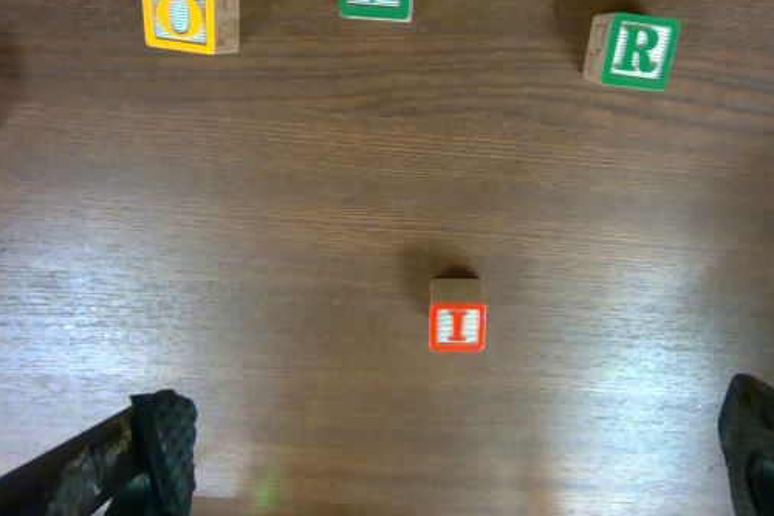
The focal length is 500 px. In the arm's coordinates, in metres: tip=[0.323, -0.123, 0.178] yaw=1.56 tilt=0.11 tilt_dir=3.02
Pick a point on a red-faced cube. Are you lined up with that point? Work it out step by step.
Red-faced cube: at (457, 293)
Spot straight below the gripper: (437, 179)
Error right in the image: about 0.012 m
Error up in the image: about -0.060 m
Image right, in the arm's axes = (cos(yaw), sin(yaw)) = (cos(1.56), sin(1.56)) = (0.011, 1.000)
Image up, in the arm's axes = (-sin(yaw), cos(yaw)) = (-1.000, 0.011)
Move = error right * image right + error up * image up = 0.012 * (0.011, 1.000) + (-0.060) * (-1.000, 0.011) = (0.060, 0.011) m
Goal = tip + move = (0.323, -0.123) + (0.060, 0.011) = (0.383, -0.112) m
Distance to move = sqrt(0.060^2 + 0.011^2) = 0.061 m
Lined up (within 0.02 m)? 0.061 >= 0.02, so no
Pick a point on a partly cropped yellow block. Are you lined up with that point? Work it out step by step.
Partly cropped yellow block: at (188, 3)
Spot straight below the gripper: (437, 179)
Error right in the image: about -0.106 m
Error up in the image: about 0.084 m
Image right, in the arm's axes = (cos(yaw), sin(yaw)) = (cos(1.56), sin(1.56)) = (0.011, 1.000)
Image up, in the arm's axes = (-sin(yaw), cos(yaw)) = (-1.000, 0.011)
Move = error right * image right + error up * image up = -0.106 * (0.011, 1.000) + 0.084 * (-1.000, 0.011) = (-0.085, -0.105) m
Goal = tip + move = (0.323, -0.123) + (-0.085, -0.105) = (0.238, -0.228) m
Distance to move = sqrt((-0.085)^2 + (-0.105)^2) = 0.135 m
Lined up (within 0.02 m)? 0.135 >= 0.02, so no
